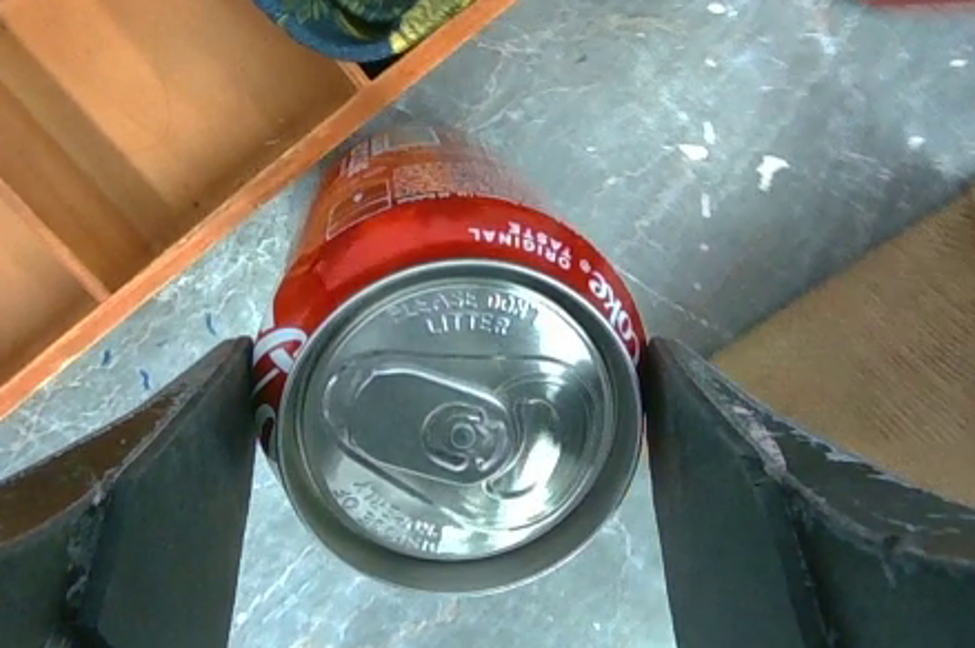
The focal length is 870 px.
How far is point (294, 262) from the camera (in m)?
0.142
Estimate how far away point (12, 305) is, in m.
0.257
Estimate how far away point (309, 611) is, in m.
0.292
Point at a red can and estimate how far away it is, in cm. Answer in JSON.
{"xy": [449, 349], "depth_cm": 12.5}
